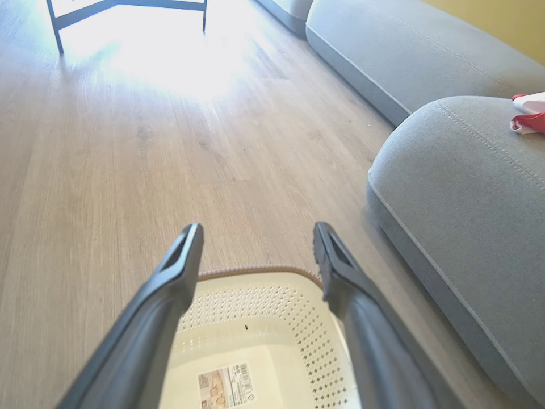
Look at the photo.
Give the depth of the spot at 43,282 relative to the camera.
About 47.5 cm.
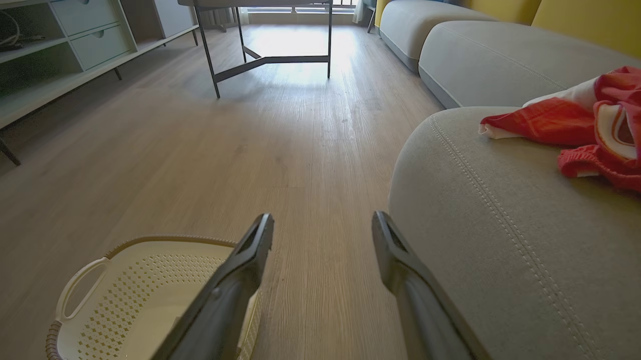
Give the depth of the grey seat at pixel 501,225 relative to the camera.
About 25.8 cm.
